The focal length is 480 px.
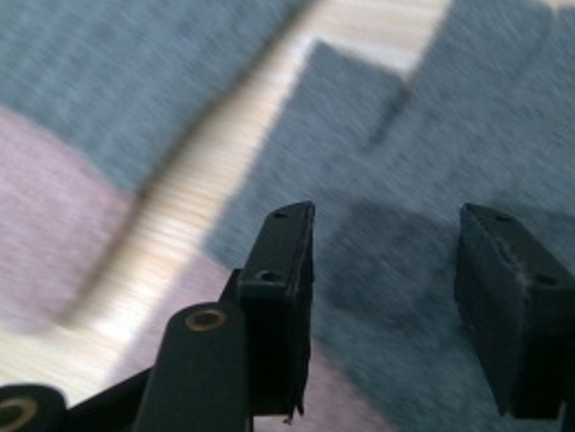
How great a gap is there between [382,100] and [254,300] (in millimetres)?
69

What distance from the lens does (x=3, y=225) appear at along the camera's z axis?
0.143m

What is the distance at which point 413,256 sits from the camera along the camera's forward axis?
114 mm

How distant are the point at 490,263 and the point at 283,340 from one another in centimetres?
3.6

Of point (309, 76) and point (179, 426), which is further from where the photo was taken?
point (309, 76)

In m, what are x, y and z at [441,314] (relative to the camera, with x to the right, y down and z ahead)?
(0.034, 0.022, 0.104)

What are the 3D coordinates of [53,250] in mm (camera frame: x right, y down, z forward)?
(-63, 9, 138)

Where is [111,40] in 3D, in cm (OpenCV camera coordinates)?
(-5.2, -5.2, 14.7)

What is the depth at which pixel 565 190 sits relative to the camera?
0.104 meters

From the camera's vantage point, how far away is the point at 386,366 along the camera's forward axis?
0.115 m

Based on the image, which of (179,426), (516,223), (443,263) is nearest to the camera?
(179,426)

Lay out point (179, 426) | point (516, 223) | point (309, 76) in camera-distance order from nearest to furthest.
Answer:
point (179, 426)
point (516, 223)
point (309, 76)

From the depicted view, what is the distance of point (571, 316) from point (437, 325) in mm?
46

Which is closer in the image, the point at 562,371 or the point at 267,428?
the point at 562,371

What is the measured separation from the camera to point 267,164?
12.7 centimetres

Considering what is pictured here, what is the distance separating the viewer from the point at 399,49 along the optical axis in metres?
0.126

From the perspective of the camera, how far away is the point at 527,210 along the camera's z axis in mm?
105

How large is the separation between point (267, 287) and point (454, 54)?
0.263 ft

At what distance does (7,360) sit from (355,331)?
114 millimetres

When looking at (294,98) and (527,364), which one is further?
(294,98)

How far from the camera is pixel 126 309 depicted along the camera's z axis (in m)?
0.148

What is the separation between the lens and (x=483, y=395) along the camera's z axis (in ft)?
0.323
